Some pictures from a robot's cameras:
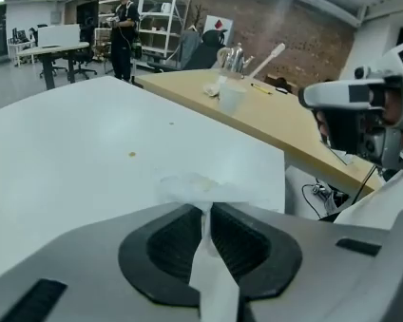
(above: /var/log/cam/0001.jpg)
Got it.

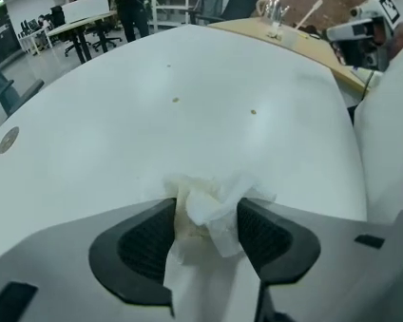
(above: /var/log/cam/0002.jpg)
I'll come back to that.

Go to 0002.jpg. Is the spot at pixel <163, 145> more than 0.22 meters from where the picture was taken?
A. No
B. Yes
A.
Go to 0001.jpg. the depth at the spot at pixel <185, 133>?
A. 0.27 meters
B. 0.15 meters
A.
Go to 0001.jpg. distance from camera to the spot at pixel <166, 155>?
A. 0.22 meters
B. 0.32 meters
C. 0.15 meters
A.
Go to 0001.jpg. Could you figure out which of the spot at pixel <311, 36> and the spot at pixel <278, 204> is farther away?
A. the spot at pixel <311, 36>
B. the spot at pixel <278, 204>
A.
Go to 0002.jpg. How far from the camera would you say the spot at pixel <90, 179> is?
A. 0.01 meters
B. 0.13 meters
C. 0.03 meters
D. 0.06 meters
B.
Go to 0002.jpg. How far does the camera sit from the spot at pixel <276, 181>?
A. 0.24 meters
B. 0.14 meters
B.
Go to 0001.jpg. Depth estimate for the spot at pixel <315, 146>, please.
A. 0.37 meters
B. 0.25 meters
A.
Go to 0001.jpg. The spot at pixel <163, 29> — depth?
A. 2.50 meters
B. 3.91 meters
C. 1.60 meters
A.
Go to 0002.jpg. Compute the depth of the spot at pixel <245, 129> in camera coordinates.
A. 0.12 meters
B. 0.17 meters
B.
